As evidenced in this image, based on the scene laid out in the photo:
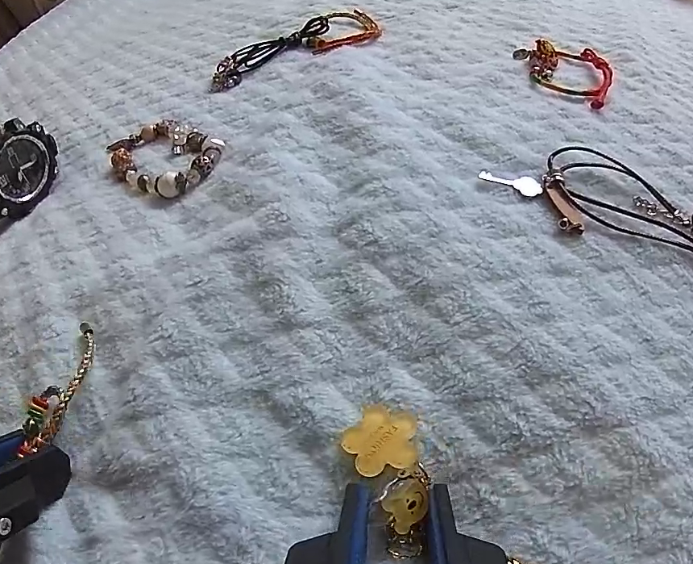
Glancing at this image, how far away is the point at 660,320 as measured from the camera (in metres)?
0.139

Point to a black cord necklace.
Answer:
(657, 218)

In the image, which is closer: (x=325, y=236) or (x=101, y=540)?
(x=101, y=540)

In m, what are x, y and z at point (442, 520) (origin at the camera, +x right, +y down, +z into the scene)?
(0.020, 0.049, 0.093)

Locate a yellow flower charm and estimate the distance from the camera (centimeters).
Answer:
[379, 445], 12.0 centimeters

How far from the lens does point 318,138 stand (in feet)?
0.716

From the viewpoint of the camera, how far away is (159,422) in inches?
5.33

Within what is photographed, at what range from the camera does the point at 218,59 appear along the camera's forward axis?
12.29 inches

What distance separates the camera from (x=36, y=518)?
111 mm

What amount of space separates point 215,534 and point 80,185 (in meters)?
0.202

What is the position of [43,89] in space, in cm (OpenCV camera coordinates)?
(-27.2, -18.8, 36.4)

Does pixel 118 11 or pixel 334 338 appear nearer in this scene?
pixel 334 338

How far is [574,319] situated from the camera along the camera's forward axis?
14.1 centimetres

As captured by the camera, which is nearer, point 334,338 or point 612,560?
point 612,560

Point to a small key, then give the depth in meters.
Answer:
(520, 185), 0.185 meters

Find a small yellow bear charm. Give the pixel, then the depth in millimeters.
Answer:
(405, 509), 109 millimeters

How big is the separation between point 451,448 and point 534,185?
11.4 cm

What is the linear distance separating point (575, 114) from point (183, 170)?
190mm

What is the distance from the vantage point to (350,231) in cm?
17.4

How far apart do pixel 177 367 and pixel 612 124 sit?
0.223 metres

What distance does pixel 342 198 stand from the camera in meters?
0.188
